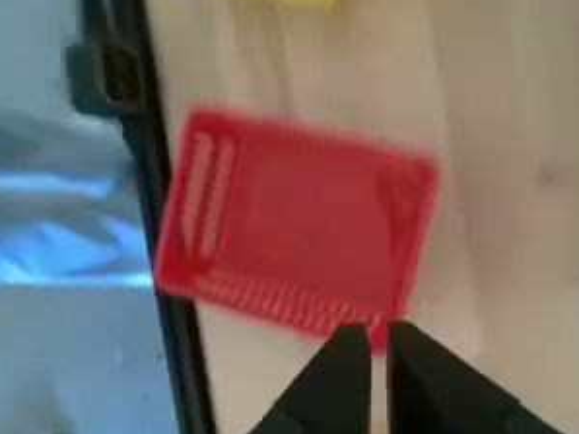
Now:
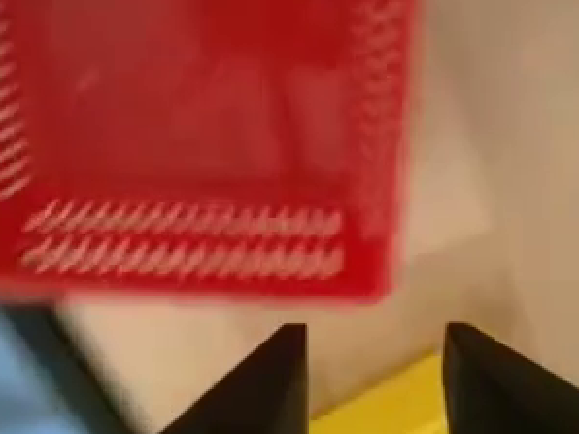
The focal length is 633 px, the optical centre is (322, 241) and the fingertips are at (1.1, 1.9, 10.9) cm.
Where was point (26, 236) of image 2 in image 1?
[202, 276]
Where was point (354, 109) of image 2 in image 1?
[401, 255]
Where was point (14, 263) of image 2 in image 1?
[192, 284]
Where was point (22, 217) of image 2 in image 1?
[207, 267]
